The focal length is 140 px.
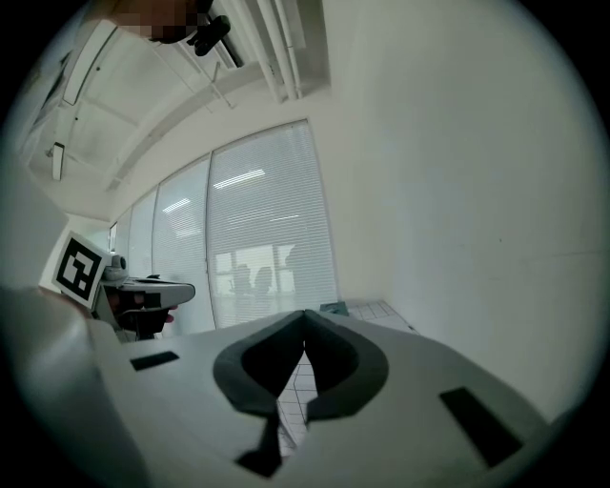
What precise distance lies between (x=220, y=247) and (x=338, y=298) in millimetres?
982

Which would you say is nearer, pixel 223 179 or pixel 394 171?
pixel 394 171

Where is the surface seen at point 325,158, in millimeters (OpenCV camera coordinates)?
(148, -627, 975)

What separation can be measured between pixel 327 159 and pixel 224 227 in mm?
964

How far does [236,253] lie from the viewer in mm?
1047

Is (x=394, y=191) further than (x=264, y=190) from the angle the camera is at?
No

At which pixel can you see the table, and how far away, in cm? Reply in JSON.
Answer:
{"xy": [372, 310], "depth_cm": 72.2}

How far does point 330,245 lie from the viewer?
941 mm

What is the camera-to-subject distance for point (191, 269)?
1.11m

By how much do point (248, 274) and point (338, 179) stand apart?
37.49 inches

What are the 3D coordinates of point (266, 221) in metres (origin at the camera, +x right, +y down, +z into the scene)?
(-0.288, -0.158, 1.029)

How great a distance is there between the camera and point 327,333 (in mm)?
76

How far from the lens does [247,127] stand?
1.13 m

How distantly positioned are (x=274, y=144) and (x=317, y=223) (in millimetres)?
802

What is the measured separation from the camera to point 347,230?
2.983 ft

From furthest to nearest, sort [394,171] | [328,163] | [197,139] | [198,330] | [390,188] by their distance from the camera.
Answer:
[197,139] → [198,330] → [328,163] → [390,188] → [394,171]

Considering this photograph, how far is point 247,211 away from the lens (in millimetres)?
1060

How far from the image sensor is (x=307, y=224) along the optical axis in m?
0.98
